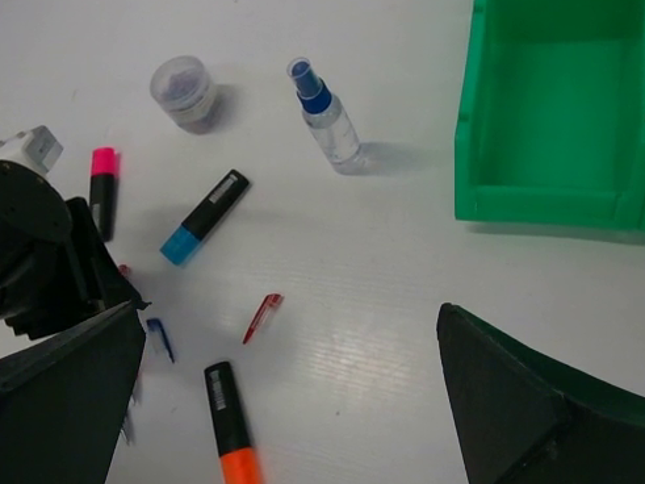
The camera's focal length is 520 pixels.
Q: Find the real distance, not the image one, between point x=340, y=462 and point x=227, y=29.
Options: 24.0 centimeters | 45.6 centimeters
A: 45.6 centimeters
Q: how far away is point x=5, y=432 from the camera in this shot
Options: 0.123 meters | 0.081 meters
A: 0.081 meters
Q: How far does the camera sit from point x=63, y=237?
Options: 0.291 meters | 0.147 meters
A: 0.291 meters
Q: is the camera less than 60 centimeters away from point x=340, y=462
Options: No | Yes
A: Yes
